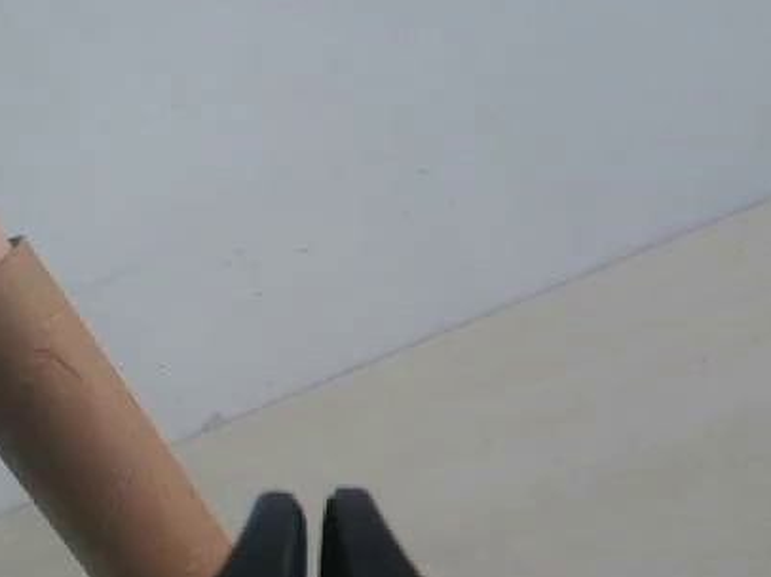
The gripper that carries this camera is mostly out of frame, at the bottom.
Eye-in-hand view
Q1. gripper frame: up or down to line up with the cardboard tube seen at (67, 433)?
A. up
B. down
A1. B

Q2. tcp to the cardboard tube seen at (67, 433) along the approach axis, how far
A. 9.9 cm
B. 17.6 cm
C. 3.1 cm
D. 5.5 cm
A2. B

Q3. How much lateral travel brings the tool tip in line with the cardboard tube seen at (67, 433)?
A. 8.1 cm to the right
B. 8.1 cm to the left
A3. B

